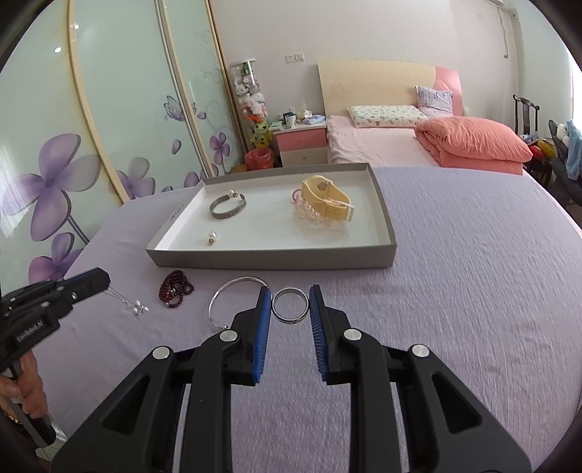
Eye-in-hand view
Give the depth of the grey tray seen at x=273, y=259 relative to the camera. Give it in mm. -> 240 mm
For this image, is the lilac cloth seen at x=454, y=273 less than 400 mm away from the camera? -> Yes
Which sits in front relative to the camera, pixel x=417, y=86 or pixel x=443, y=259? -> Pixel x=443, y=259
Identify whichever of pixel x=137, y=147 and pixel x=220, y=191 lies farther from the camera. -> Pixel x=137, y=147
How far is pixel x=415, y=72 from where the picture was taken (mm)? -> 1451 mm
What is the direct line distance between the grey tray seen at x=273, y=259 and the lilac cloth seen at x=454, y=273 (mm)? -> 206 mm
Does pixel x=222, y=126 appear deeper in the image than pixel x=162, y=171? -> Yes
